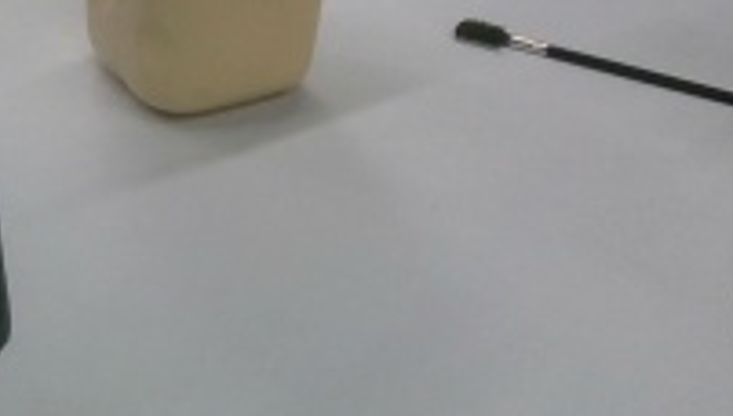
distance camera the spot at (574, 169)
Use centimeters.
around 33.6 centimeters
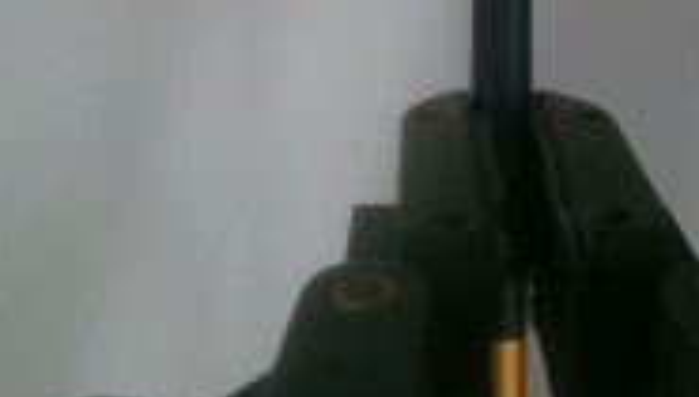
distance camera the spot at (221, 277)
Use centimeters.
around 17.3 centimeters
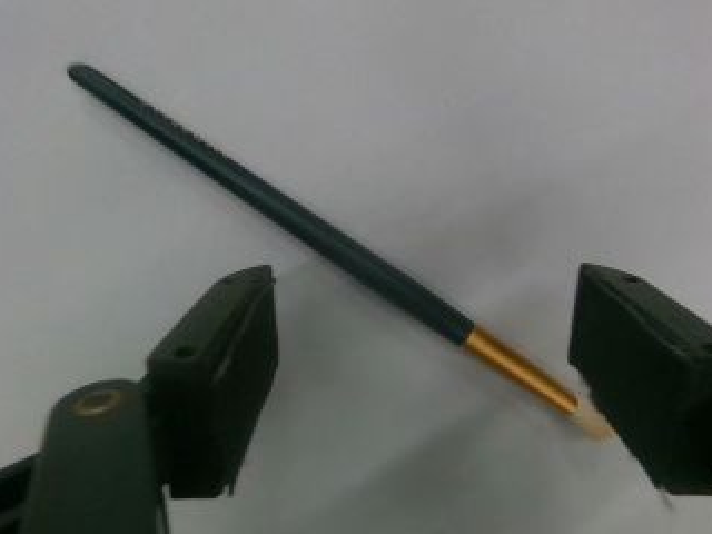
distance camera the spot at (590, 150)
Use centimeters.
around 13.0 centimeters
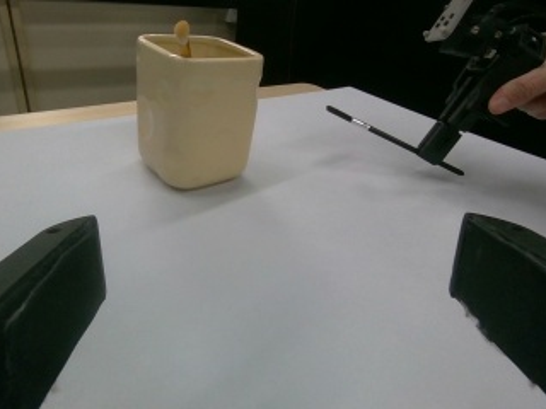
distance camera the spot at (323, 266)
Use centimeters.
around 26.1 centimeters
